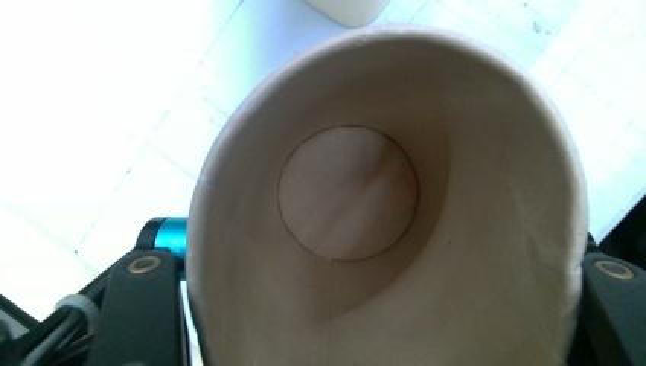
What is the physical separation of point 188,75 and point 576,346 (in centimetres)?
30.7

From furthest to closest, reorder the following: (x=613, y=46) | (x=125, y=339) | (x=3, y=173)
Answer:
(x=3, y=173)
(x=613, y=46)
(x=125, y=339)

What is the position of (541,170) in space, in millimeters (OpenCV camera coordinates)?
(41, -2, 61)

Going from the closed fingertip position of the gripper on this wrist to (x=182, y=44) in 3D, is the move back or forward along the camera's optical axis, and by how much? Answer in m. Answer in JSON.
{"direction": "forward", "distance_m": 0.172}

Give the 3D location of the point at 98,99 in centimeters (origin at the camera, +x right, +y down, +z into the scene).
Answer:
(-20.1, -7.4, 29.3)

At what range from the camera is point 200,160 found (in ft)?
0.964

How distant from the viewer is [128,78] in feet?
0.952

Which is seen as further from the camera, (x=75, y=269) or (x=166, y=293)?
(x=75, y=269)

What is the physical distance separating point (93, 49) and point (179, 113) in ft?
0.310

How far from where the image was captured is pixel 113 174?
0.299 m

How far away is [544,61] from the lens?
0.271 m

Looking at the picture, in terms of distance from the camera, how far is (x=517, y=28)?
10.64 inches

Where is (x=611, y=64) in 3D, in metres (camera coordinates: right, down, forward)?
(0.236, -0.097, 0.269)

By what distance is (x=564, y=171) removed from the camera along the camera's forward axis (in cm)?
5.7

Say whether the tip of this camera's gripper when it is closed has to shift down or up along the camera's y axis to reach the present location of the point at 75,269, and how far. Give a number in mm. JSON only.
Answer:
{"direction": "down", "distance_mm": 74}

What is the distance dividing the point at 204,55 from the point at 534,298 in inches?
11.62

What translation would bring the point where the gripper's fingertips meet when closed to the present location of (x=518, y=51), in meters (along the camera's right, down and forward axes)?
(0.152, -0.117, 0.158)

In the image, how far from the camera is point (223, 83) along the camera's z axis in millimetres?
286

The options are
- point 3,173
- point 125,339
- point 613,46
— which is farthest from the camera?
point 3,173

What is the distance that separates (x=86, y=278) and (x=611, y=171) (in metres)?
0.479

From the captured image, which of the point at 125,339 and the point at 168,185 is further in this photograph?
the point at 168,185

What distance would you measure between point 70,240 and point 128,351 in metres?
0.332

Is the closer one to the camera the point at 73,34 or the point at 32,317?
the point at 73,34

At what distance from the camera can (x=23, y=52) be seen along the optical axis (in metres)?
0.293

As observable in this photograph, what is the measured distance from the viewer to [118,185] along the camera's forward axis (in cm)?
30.0

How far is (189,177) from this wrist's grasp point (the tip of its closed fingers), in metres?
0.223

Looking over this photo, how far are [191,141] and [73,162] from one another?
112 mm
